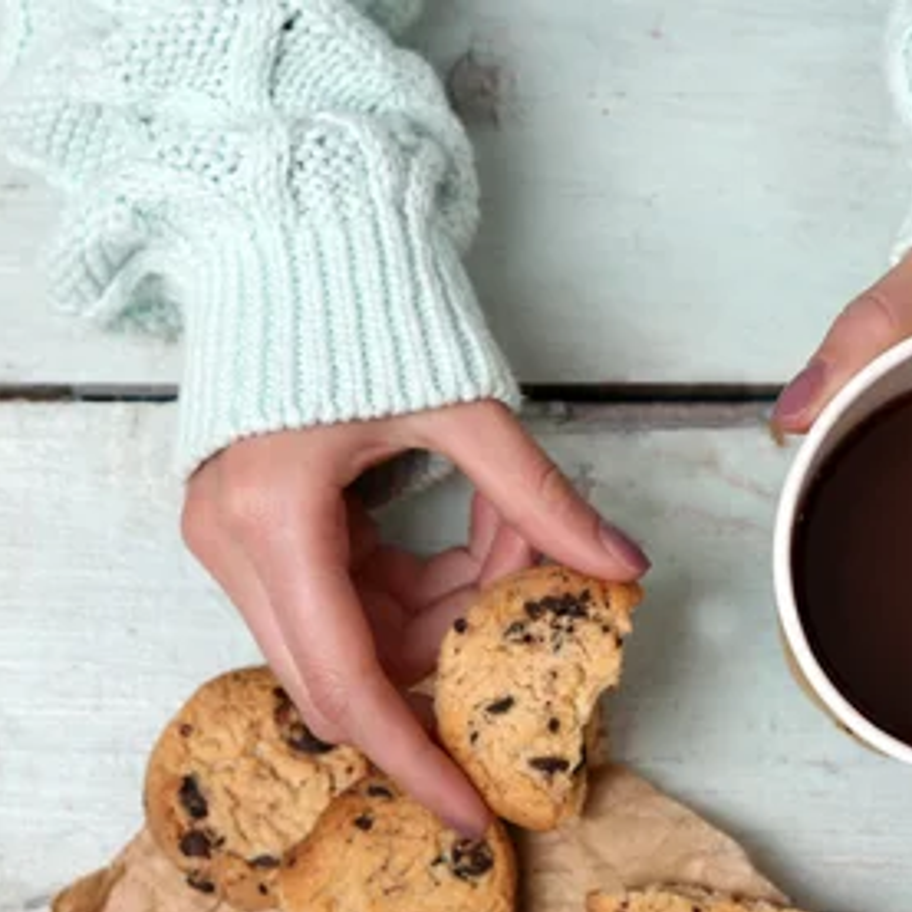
[request] What's the distance to the chocolate chip cookie seen at [531, 689] from the camera position?
Options: 49 centimeters | 7 centimeters | 13 centimeters | 25 centimeters
[reply] 49 centimeters
[request] Distance of the hot chocolate in cup from the lens?
Options: 46 centimeters | 21 centimeters | 31 centimeters
[reply] 46 centimeters
[request] Need depth of the knitted sleeve cuff seen at [327, 327] from the camera.
Options: 69 centimeters | 48 centimeters
[reply] 48 centimeters
[request] Straight-line distance, the chocolate chip cookie seen at [531, 689] to the knitted sleeve cuff seen at [327, 327]?
Options: 5 centimeters | 9 centimeters | 3 centimeters | 2 centimeters
[reply] 9 centimeters
[request] how far away is the surface at [646, 238] from the camera in this shot
Options: 56 centimeters | 27 centimeters | 13 centimeters | 116 centimeters
[reply] 56 centimeters
[request] The surface at [337, 113] — depth?
Options: 24 centimeters | 12 centimeters | 6 centimeters | 49 centimeters
[reply] 49 centimeters
